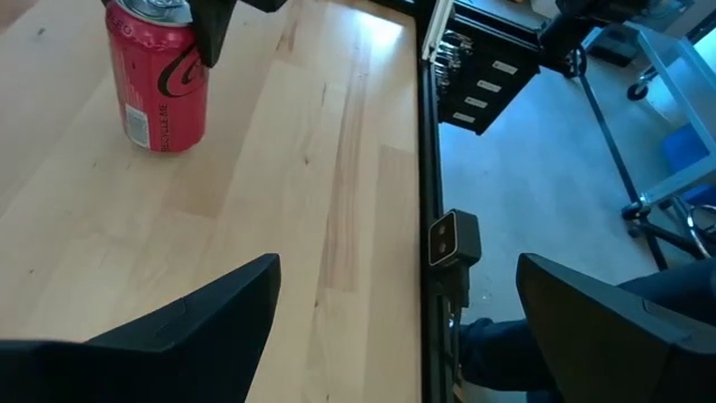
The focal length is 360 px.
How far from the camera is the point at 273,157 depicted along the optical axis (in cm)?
36.1

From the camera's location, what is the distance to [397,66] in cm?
50.7

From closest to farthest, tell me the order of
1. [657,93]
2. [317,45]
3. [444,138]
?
1. [317,45]
2. [444,138]
3. [657,93]

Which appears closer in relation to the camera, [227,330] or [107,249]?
[227,330]

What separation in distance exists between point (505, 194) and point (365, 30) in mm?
1348

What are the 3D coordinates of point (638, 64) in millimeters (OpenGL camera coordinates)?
(2331, 1189, -3012)

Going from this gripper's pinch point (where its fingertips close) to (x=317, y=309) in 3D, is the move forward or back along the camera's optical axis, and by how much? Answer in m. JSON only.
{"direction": "forward", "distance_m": 0.189}

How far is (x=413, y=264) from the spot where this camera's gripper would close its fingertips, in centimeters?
24.7

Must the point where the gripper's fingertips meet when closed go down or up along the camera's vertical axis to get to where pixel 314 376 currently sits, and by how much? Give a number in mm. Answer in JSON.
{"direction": "down", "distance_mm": 110}

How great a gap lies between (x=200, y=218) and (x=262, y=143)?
0.332 ft

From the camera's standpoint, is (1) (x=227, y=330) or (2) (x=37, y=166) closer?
(1) (x=227, y=330)

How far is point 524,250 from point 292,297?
1.457 metres

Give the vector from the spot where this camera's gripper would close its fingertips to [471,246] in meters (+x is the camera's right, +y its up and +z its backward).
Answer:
(0.085, -0.016, -0.201)

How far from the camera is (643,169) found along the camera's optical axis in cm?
219.1

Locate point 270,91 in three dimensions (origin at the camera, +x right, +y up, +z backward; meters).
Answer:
(-0.102, 0.128, -0.405)

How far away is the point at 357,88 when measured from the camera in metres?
0.455

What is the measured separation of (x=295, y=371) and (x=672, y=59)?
2815mm

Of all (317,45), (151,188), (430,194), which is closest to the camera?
(151,188)

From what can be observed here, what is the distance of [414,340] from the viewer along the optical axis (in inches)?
12.29

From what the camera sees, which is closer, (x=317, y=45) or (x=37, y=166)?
(x=37, y=166)

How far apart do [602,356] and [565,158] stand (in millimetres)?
2229

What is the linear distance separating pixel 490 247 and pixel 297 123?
127.5 cm

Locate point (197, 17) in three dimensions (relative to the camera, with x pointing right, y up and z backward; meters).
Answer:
(-0.103, 0.118, -0.225)

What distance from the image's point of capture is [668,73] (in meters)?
2.026

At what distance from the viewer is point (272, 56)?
435mm

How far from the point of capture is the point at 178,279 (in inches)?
10.83

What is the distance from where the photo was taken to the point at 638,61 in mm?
3023
